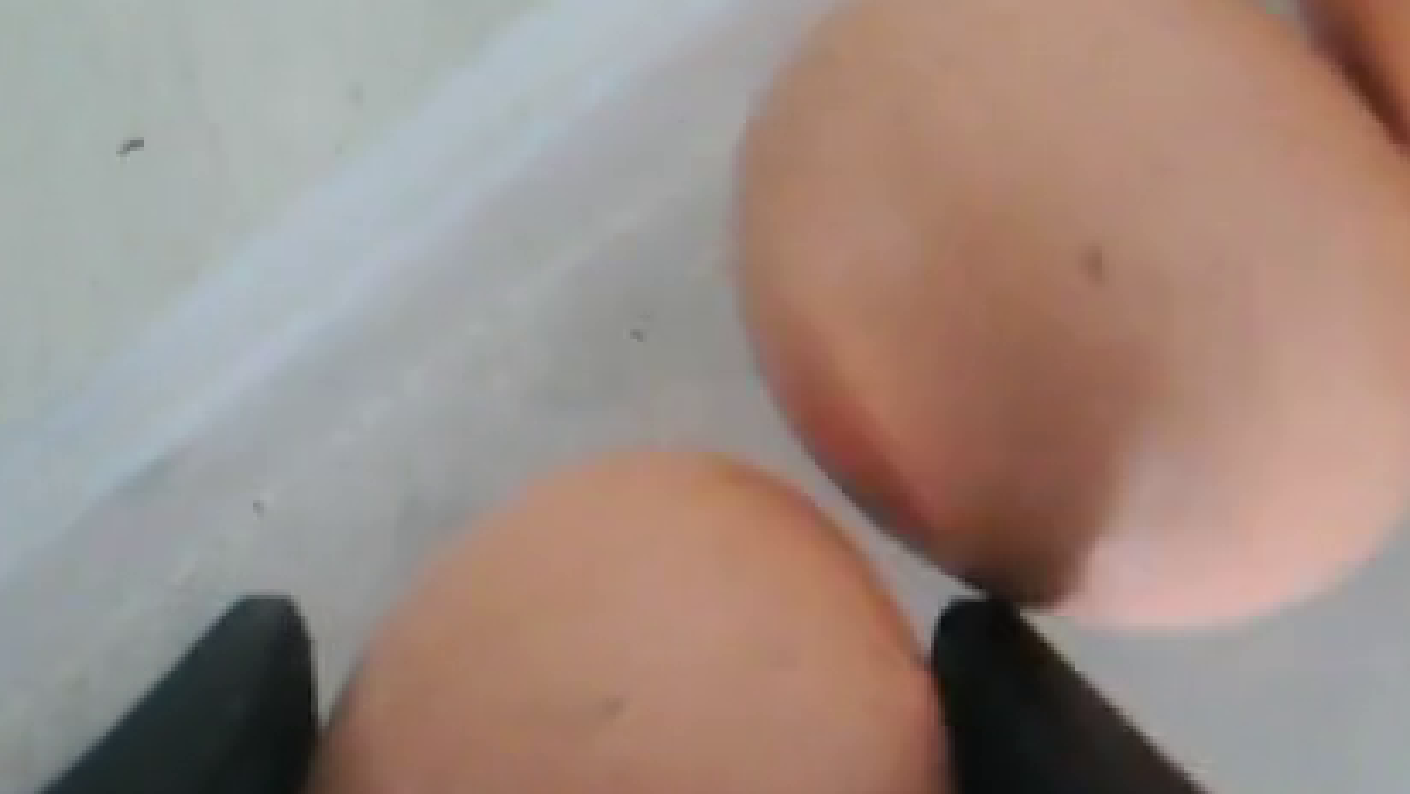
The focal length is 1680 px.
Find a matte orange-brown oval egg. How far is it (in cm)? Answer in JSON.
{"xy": [1103, 309], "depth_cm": 10.7}
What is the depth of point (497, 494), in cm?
15.4
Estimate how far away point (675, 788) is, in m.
0.09
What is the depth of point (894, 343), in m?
0.11
